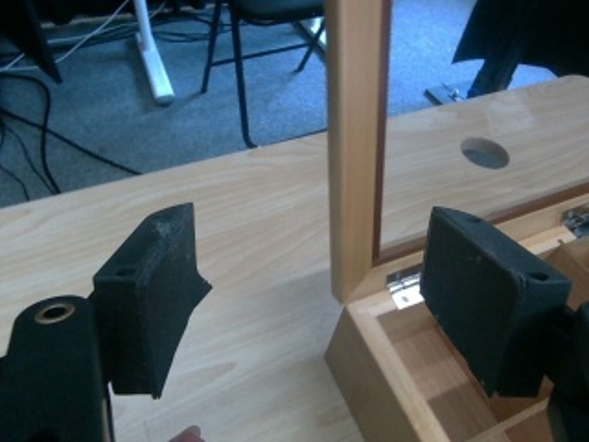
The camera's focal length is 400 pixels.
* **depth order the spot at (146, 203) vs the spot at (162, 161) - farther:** The spot at (162, 161)
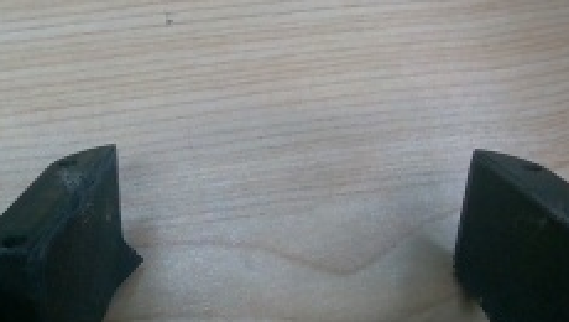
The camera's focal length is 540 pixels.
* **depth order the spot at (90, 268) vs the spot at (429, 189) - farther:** The spot at (429, 189)
